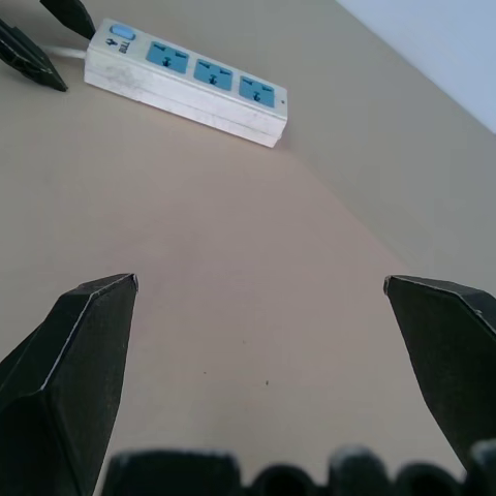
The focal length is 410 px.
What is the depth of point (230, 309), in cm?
26.7
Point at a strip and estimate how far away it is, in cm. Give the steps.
Pixel: (187, 82)
Endpoints: (87, 47), (287, 119)
Size in pixels = √((287 - 87)² + (119 - 47)²) = 213 px
True size ≈ 16.7 cm
Depth = focal length · true size / size in pixels = 410 · 16.7 / 213 = 32.1 cm
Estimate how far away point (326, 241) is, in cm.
34.0
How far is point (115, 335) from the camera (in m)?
0.09
